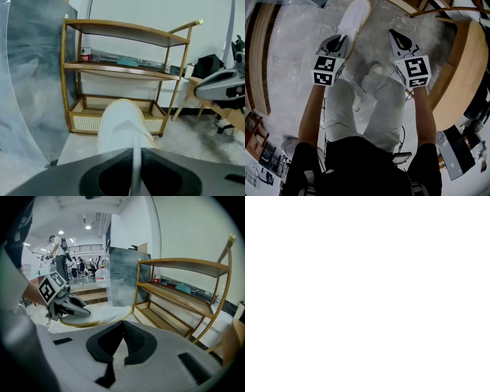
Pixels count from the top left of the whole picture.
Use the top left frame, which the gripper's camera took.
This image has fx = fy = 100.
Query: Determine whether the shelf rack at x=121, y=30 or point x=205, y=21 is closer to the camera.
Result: shelf rack at x=121, y=30
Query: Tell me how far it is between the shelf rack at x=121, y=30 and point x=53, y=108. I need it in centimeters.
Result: 53.4
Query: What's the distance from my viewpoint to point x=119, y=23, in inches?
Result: 15.2
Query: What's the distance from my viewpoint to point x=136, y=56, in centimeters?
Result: 86.3
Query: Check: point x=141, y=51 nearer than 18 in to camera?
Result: nope
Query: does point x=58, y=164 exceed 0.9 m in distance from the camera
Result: nope
